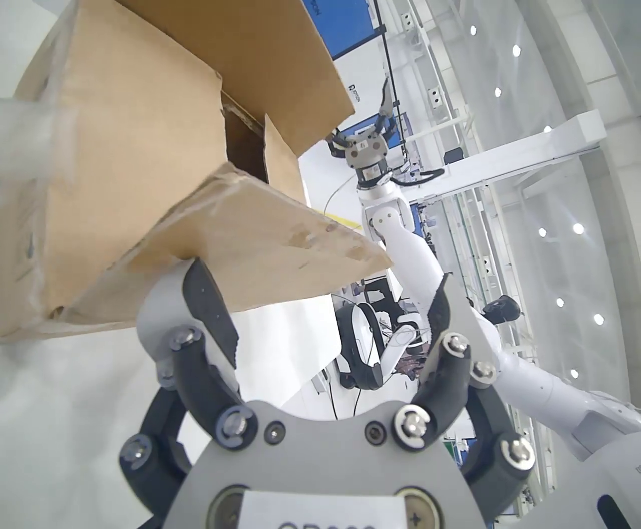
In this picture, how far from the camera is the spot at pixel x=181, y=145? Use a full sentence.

The photo places the spot at pixel x=181, y=145 at a depth of 19 cm.

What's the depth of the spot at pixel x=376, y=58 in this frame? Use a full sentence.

From where the picture was taken, the spot at pixel x=376, y=58 is about 274 cm away.

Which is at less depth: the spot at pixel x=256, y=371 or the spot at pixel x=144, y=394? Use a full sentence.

Of the spot at pixel x=256, y=371 and the spot at pixel x=144, y=394, the one in front from the camera's view is the spot at pixel x=144, y=394.

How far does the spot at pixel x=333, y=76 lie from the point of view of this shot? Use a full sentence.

The photo places the spot at pixel x=333, y=76 at a depth of 30 cm.

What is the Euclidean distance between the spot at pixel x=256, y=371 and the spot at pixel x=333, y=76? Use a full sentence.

A string stretched from the spot at pixel x=256, y=371 to the spot at pixel x=333, y=76 would measure 48 cm.

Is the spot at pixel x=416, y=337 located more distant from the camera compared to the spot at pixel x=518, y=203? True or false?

False

